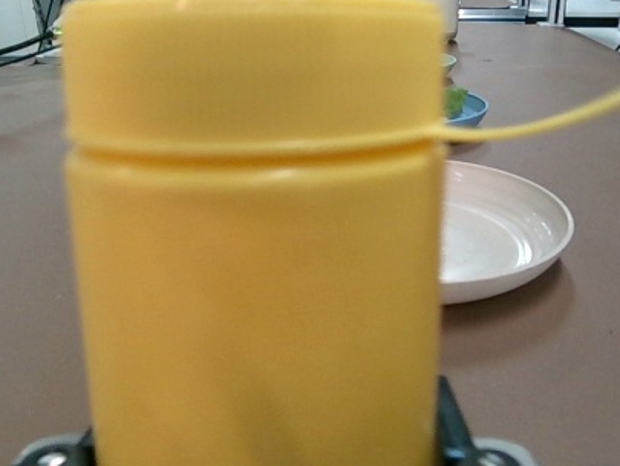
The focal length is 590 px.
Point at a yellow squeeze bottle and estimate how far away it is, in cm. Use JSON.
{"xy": [256, 161], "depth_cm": 7.9}
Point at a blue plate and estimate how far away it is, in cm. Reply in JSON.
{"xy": [473, 111], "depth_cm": 66.3}
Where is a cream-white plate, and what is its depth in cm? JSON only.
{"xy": [507, 227], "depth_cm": 38.9}
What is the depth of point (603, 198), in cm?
44.8
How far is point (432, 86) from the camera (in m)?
0.091
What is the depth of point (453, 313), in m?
0.303
